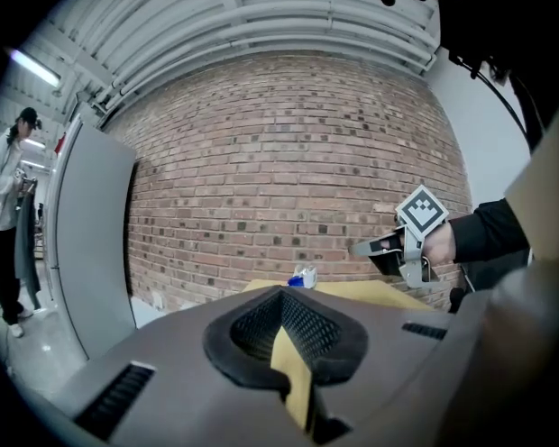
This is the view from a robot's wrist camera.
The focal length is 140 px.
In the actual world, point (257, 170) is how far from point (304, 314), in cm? I get 66.3 cm.
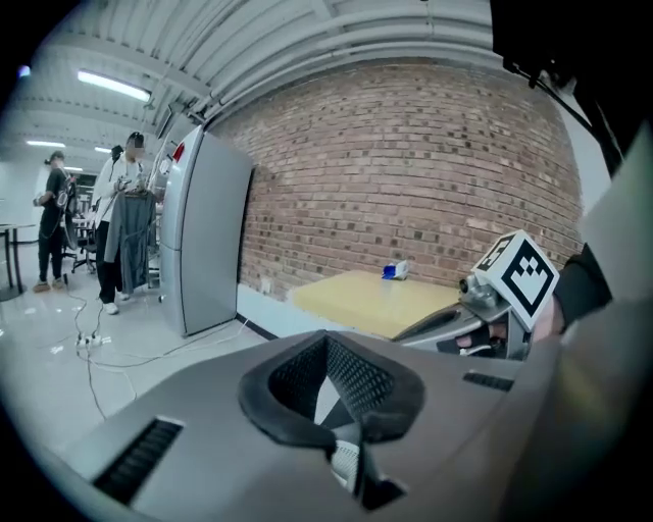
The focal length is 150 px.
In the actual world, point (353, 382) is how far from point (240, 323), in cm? I get 154.8 cm.
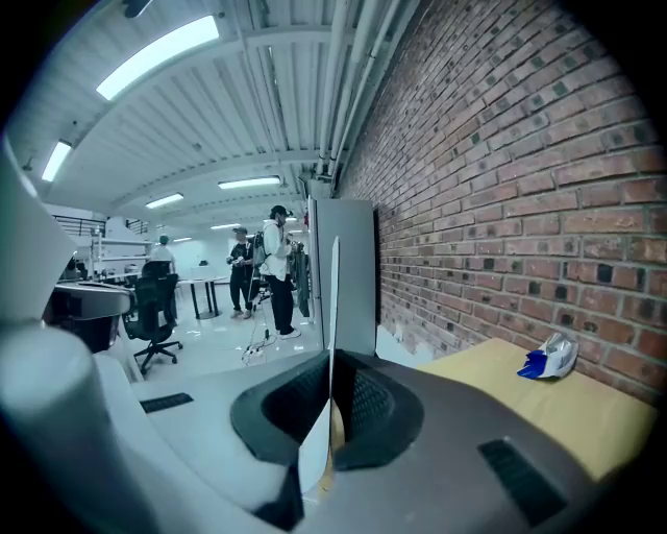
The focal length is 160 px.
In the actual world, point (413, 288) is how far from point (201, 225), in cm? I get 529.2 cm.
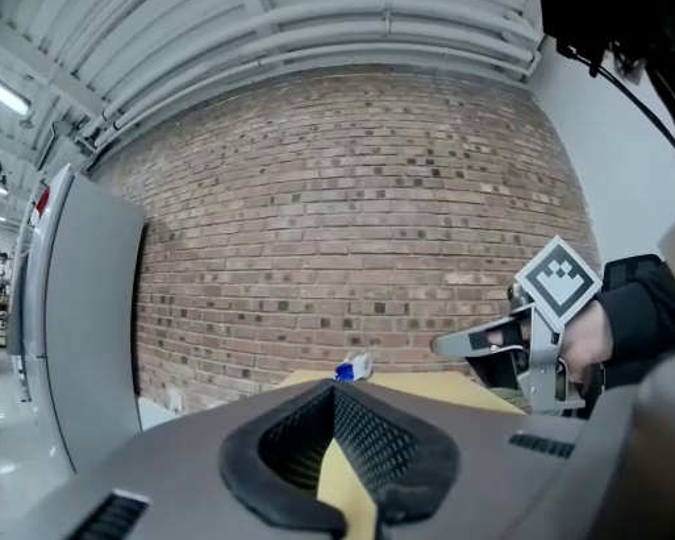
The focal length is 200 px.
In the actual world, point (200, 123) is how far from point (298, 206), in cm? I get 114.4 cm.
